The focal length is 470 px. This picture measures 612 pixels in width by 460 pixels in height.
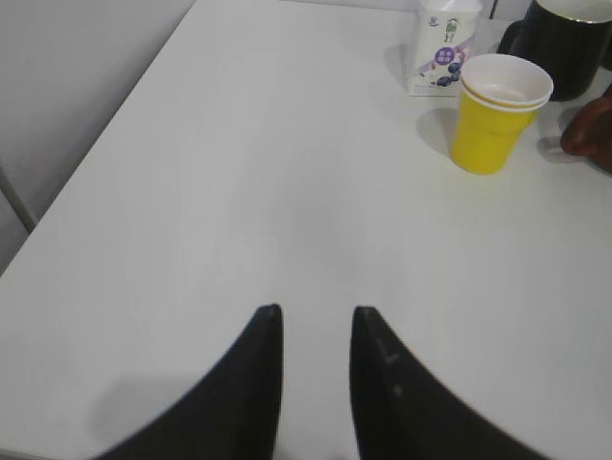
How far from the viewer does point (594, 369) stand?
1.008ft

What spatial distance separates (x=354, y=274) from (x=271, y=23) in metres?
0.394

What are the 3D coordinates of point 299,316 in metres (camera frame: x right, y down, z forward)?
(-0.004, 0.059, 0.329)

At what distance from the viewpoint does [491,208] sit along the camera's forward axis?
399 mm

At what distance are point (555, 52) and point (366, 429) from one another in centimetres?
48.2

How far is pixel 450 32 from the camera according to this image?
447mm

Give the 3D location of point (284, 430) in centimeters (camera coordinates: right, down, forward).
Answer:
(-1.3, 11.6, 28.0)

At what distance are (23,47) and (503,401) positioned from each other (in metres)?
0.434

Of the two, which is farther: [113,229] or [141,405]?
[113,229]

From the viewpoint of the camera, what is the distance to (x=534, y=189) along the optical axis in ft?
1.357

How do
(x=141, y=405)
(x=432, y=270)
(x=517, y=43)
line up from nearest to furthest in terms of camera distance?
(x=141, y=405) < (x=432, y=270) < (x=517, y=43)

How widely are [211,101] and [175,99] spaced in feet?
0.127

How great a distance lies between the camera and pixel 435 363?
1.011 feet

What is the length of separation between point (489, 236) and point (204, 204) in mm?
232

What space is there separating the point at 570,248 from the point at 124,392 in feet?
1.098

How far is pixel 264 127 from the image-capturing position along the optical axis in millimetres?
464

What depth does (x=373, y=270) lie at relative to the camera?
355mm

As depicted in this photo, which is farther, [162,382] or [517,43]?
[517,43]

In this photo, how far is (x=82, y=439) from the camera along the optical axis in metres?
0.277

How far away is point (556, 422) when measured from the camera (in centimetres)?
28.6

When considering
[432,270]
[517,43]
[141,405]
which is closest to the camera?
[141,405]

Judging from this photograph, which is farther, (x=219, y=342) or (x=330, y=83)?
(x=330, y=83)

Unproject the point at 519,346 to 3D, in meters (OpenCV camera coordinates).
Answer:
(0.140, 0.076, 0.317)
